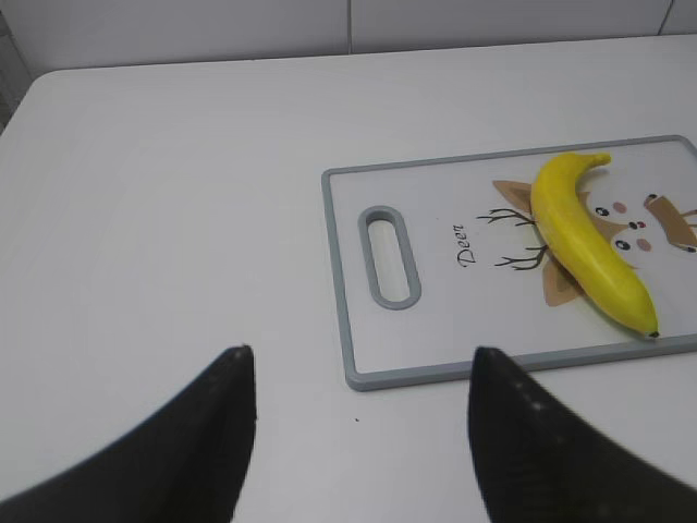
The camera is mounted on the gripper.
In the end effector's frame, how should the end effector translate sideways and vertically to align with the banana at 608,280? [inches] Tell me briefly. It's 7.0 in to the right and 3.5 in down.
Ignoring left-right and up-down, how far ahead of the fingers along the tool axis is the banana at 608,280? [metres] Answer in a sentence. The gripper's remaining advance to be level with the banana at 608,280 is 0.246 m.
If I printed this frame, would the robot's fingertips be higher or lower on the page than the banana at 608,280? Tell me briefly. In the frame, the robot's fingertips appear lower than the banana at 608,280.
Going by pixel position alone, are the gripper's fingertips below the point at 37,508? No.
